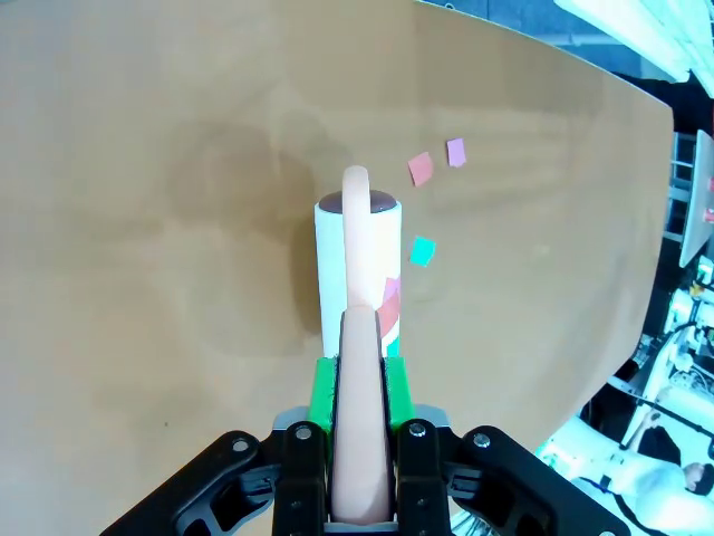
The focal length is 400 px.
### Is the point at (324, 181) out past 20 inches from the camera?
no

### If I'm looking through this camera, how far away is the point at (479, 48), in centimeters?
Roughly 27.8 centimeters.

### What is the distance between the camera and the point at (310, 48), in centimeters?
20.8 centimeters from the camera.

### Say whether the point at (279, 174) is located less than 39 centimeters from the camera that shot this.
yes

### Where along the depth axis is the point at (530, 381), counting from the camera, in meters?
It's roughly 0.484 meters from the lens.

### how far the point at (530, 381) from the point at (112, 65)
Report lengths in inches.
It's about 21.1 inches.

